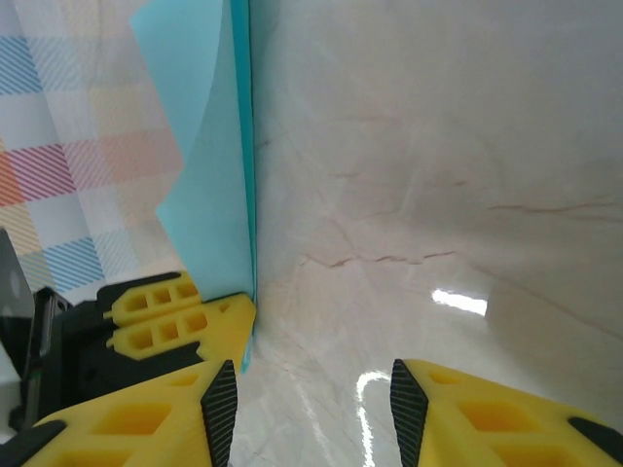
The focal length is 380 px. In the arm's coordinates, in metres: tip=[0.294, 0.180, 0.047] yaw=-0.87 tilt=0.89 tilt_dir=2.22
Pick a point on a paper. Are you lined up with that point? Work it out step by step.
Paper: pixel (185, 36)
Where the gripper would land if it went straight down: (409, 318)
Error right in the image ≈ -0.125 m
Error up in the image ≈ 0.083 m
Image right, in the arm's axes = (cos(yaw), sin(yaw)) = (cos(-0.87), sin(-0.87)) = (0.645, -0.764)
Image up, in the arm's axes = (-sin(yaw), cos(yaw)) = (0.764, 0.645)
Move = error right × image right + error up × image up = -0.125 × (0.645, -0.764) + 0.083 × (0.764, 0.645) = (-0.017, 0.149) m
Target = tip + move = (0.294, 0.180) + (-0.017, 0.149) = (0.277, 0.329) m
Length of the move = √((-0.017)² + 0.149²) = 0.150 m
Lined up (within 0.02 m)? 0.150 ≥ 0.02, so no
